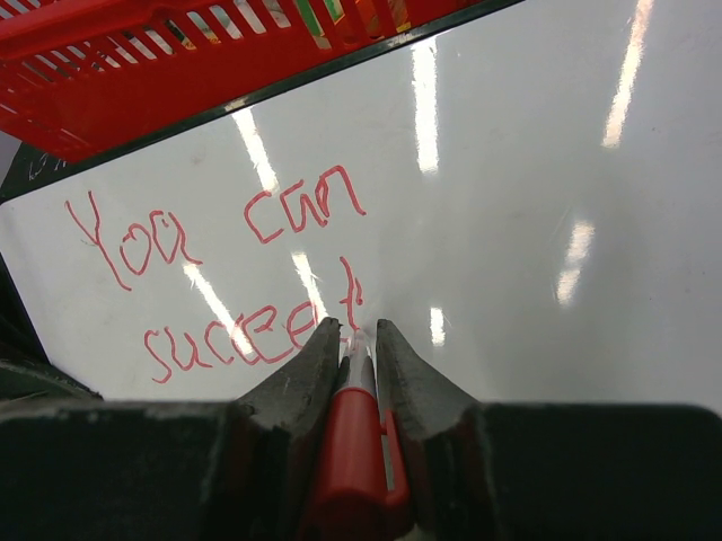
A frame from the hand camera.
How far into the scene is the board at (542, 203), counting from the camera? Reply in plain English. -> By my estimate, the board at (542, 203) is 18.4 centimetres from the camera.
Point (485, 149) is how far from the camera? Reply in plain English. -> By my estimate, point (485, 149) is 18.5 centimetres from the camera.
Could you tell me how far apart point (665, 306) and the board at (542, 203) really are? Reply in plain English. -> The distance from point (665, 306) to the board at (542, 203) is 6.5 centimetres.
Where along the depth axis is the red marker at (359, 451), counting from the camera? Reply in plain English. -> The distance between the camera and the red marker at (359, 451) comes out to 7.6 centimetres.
